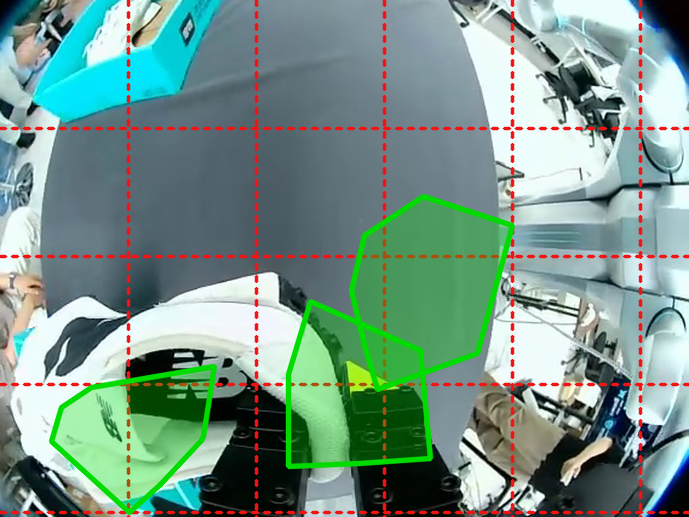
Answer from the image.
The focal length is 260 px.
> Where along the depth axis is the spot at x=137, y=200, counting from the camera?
roughly 29.6 centimeters
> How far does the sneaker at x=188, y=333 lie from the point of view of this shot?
roughly 7.4 centimeters
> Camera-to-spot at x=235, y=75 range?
roughly 32.6 centimeters
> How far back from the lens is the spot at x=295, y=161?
roughly 36.8 centimeters
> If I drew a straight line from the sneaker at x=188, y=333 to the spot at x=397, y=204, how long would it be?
roughly 39.4 centimeters
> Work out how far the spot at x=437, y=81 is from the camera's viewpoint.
roughly 44.4 centimeters
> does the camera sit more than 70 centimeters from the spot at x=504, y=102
yep
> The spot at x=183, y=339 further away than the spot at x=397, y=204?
nope
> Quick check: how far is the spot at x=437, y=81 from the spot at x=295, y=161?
roughly 38.5 centimeters
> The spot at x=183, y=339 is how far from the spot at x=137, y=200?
roughly 36.8 centimeters
